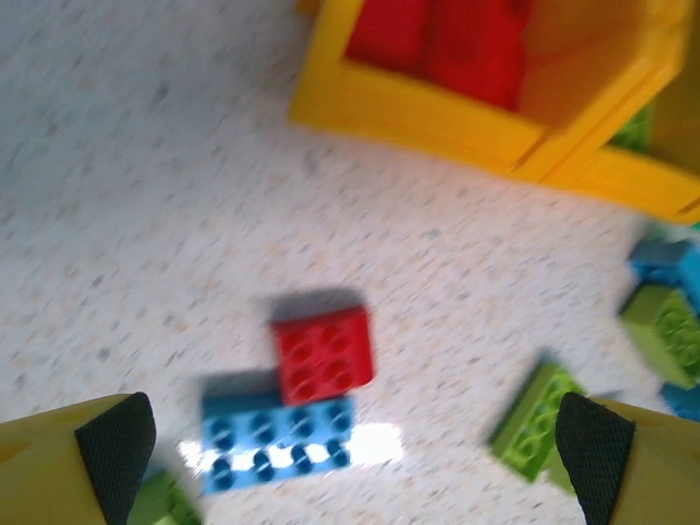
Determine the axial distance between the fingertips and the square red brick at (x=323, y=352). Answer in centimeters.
7.5
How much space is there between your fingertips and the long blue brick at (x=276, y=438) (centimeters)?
9.1
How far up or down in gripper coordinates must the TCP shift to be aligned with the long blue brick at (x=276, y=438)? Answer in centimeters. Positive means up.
-6.8
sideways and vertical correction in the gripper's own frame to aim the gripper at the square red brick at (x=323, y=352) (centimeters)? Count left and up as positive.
1.4, -4.3
